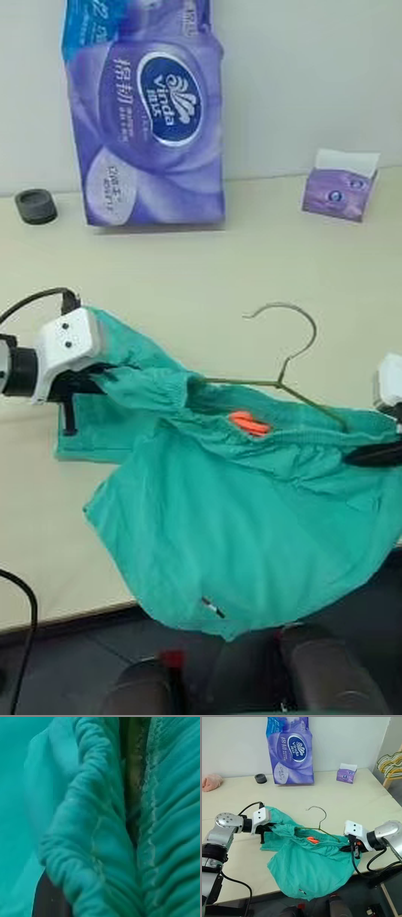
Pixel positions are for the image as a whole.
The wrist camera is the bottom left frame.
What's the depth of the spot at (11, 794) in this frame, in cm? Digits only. 12.9
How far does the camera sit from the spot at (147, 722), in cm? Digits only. 10.2
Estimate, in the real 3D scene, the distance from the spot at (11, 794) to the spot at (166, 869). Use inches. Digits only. 2.8
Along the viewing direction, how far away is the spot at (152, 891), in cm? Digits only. 7.9
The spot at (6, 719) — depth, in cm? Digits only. 13.1
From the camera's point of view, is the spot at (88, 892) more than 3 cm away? yes
